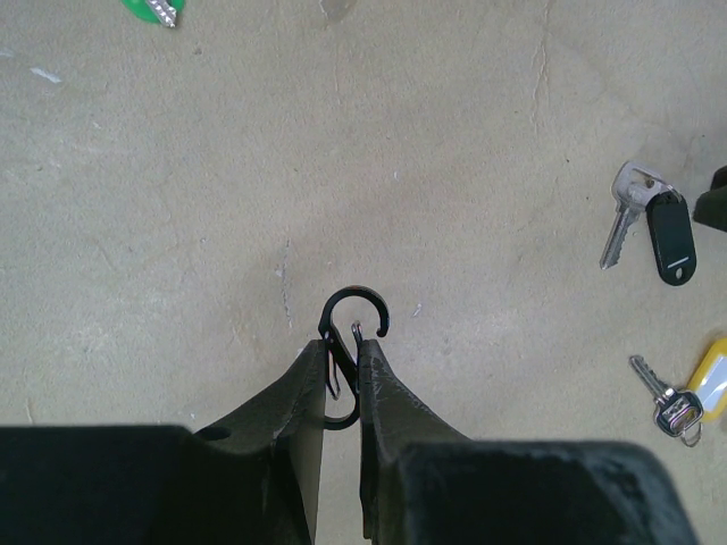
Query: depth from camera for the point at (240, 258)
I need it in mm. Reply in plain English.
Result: That's 178 mm.
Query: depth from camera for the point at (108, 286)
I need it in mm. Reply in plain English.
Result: That's 168 mm.
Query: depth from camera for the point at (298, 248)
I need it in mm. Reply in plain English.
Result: That's 182 mm.
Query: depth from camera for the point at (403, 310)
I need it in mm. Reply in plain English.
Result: That's 195 mm.
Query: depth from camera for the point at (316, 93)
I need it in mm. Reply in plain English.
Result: That's 178 mm.
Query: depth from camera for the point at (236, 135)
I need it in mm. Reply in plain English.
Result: That's 173 mm.
